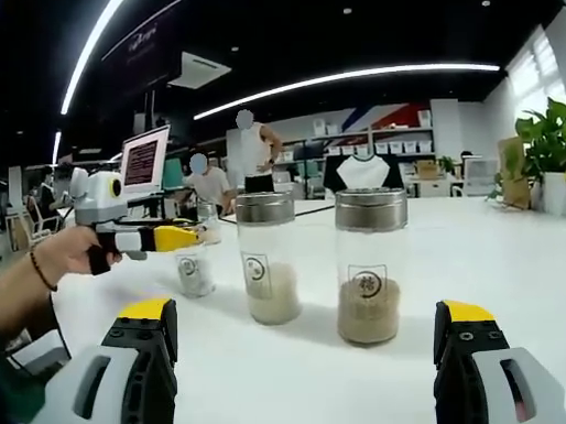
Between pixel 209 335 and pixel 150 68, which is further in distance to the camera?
pixel 150 68

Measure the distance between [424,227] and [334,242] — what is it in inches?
8.98

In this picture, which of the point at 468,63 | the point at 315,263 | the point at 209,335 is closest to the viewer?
the point at 209,335

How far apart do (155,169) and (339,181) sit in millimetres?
983

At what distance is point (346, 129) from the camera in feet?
15.85

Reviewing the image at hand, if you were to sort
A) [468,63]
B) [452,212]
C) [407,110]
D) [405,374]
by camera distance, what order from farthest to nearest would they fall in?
[407,110] → [468,63] → [452,212] → [405,374]

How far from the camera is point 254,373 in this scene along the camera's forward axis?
138mm

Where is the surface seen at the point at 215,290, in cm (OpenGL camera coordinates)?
(-8.9, -10.1, -28.1)

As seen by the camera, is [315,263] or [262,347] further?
[315,263]

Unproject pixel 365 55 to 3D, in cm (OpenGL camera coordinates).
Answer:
(119.7, 237.9, -278.9)

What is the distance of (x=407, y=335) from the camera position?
153 millimetres

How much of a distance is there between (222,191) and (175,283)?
208.9cm

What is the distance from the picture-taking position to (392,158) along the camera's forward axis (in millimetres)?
1245

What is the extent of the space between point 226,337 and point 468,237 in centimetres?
44.7

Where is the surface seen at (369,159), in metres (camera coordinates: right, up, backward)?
(0.517, 0.317, -1.305)

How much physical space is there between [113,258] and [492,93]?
17.500ft

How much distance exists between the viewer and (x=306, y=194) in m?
4.11

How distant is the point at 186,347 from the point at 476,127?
5.42 m

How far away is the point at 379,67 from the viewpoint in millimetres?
2863

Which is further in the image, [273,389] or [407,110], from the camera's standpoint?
[407,110]

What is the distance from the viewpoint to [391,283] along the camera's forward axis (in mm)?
141

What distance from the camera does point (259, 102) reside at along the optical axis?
492.7 centimetres

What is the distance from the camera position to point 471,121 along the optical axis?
10.975 ft
